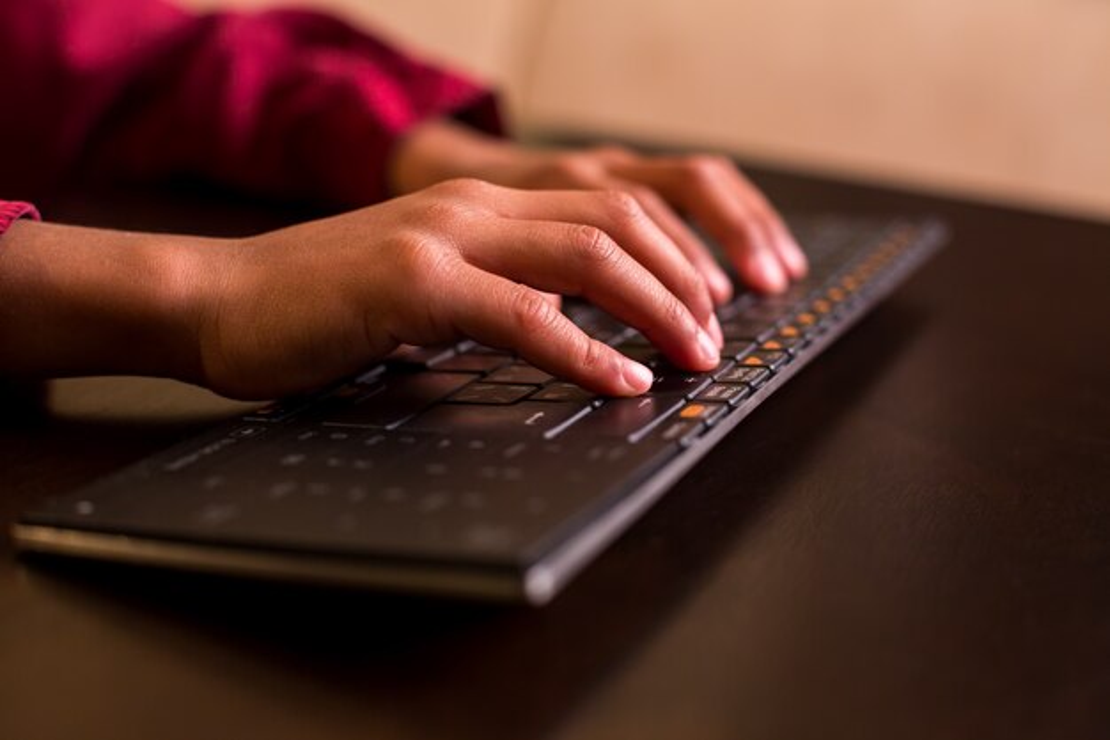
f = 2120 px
From the lens, the black keyboard is about 22.8 inches away.
The z-distance from the camera to pixel x=717, y=581 is 22.3 inches.
The distance from the camera to pixel x=362, y=540 is 20.2 inches.
